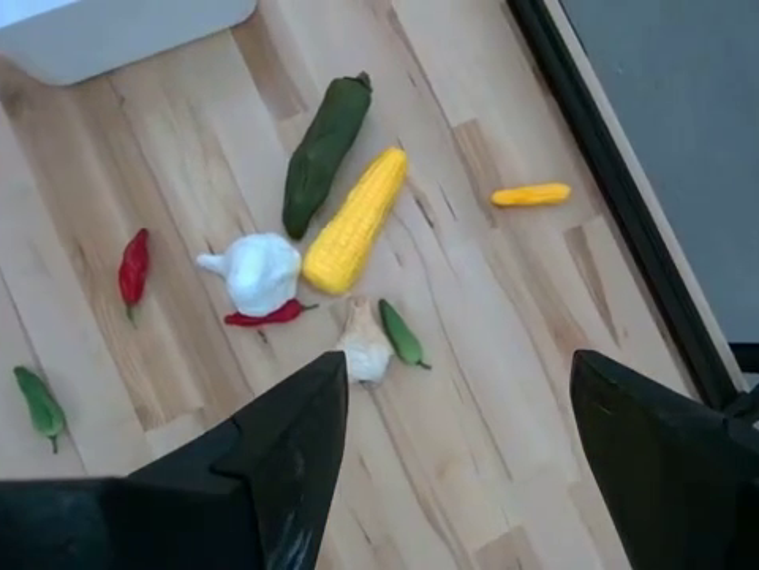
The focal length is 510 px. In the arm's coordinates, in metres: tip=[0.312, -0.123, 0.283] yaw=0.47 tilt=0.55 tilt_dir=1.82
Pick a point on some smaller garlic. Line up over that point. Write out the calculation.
Smaller garlic: at (364, 357)
Where the gripper would land: (379, 380)
Offset right in the image ~ -0.012 m
Offset up in the image ~ 0.016 m
Image right, in the arm's axes = (cos(yaw), sin(yaw)) = (cos(0.47), sin(0.47)) = (0.892, 0.453)
Image up, in the arm's axes = (-sin(yaw), cos(yaw)) = (-0.453, 0.892)
Move = offset right * image right + offset up * image up = -0.012 * (0.892, 0.453) + 0.016 * (-0.453, 0.892) = (-0.018, 0.009) m
Target = tip + move = (0.312, -0.123) + (-0.018, 0.009) = (0.294, -0.114) m
Length of the move = sqrt((-0.018)**2 + 0.009**2) = 0.02012 m
Lined up before the move (within 0.02 m)? 0.02012 >= 0.02, so no
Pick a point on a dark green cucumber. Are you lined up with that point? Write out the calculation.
Dark green cucumber: at (323, 151)
Where the gripper would land: (379, 380)
Offset right in the image ~ -0.045 m
Offset up in the image ~ 0.164 m
Image right, in the arm's axes = (cos(yaw), sin(yaw)) = (cos(0.47), sin(0.47)) = (0.892, 0.453)
Image up, in the arm's axes = (-sin(yaw), cos(yaw)) = (-0.453, 0.892)
Move = offset right * image right + offset up * image up = -0.045 * (0.892, 0.453) + 0.164 * (-0.453, 0.892) = (-0.114, 0.126) m
Target = tip + move = (0.312, -0.123) + (-0.114, 0.126) = (0.198, 0.003) m
Length of the move = sqrt((-0.114)**2 + 0.126**2) = 0.170 m
Lined up (within 0.02 m)? 0.170 >= 0.02, so no
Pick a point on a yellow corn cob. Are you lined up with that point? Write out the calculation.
Yellow corn cob: at (354, 222)
Where the gripper would land: (379, 380)
Offset right in the image ~ -0.020 m
Offset up in the image ~ 0.111 m
Image right, in the arm's axes = (cos(yaw), sin(yaw)) = (cos(0.47), sin(0.47)) = (0.892, 0.453)
Image up, in the arm's axes = (-sin(yaw), cos(yaw)) = (-0.453, 0.892)
Move = offset right * image right + offset up * image up = -0.020 * (0.892, 0.453) + 0.111 * (-0.453, 0.892) = (-0.068, 0.090) m
Target = tip + move = (0.312, -0.123) + (-0.068, 0.090) = (0.244, -0.033) m
Length of the move = sqrt((-0.068)**2 + 0.090**2) = 0.113 m
Lined up (within 0.02 m)? 0.113 >= 0.02, so no
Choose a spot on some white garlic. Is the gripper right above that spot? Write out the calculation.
White garlic: at (263, 273)
Where the gripper would land: (379, 380)
Offset right in the image ~ -0.081 m
Offset up in the image ~ 0.069 m
Image right, in the arm's axes = (cos(yaw), sin(yaw)) = (cos(0.47), sin(0.47)) = (0.892, 0.453)
Image up, in the arm's axes = (-sin(yaw), cos(yaw)) = (-0.453, 0.892)
Move = offset right * image right + offset up * image up = -0.081 * (0.892, 0.453) + 0.069 * (-0.453, 0.892) = (-0.104, 0.025) m
Target = tip + move = (0.312, -0.123) + (-0.104, 0.025) = (0.208, -0.098) m
Length of the move = sqrt((-0.104)**2 + 0.025**2) = 0.107 m
Lined up (within 0.02 m)? 0.107 >= 0.02, so no
